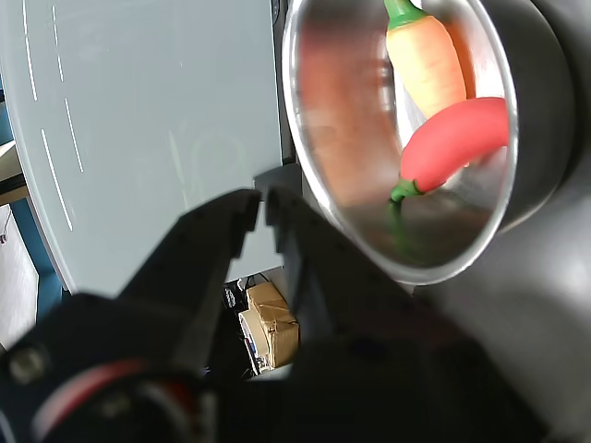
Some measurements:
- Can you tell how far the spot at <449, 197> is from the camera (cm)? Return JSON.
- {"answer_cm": 29.2}
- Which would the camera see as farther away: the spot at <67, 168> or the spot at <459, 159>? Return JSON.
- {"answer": "spot at <67, 168>"}
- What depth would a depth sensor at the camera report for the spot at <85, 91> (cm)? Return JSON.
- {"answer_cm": 41.0}
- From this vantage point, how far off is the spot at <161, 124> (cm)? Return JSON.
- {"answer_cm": 48.2}
